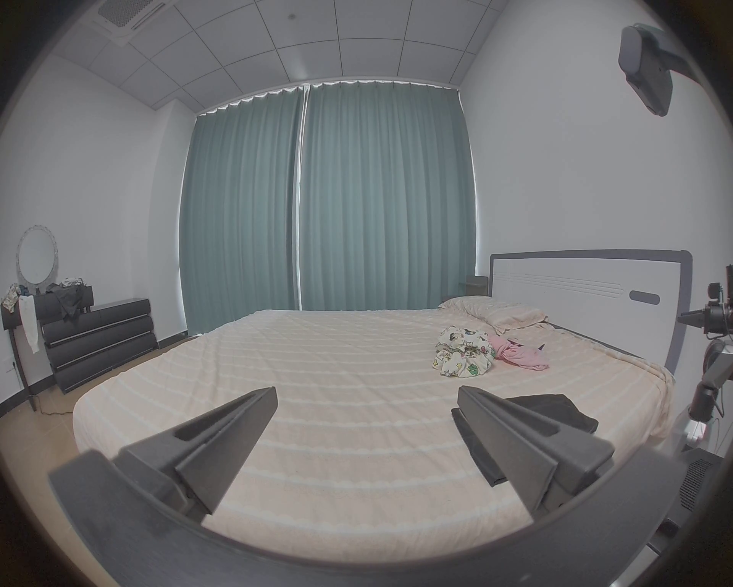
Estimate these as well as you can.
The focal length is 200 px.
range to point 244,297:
1.89m
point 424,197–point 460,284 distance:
0.96m
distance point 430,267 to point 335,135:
1.67m
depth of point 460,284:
1.95m
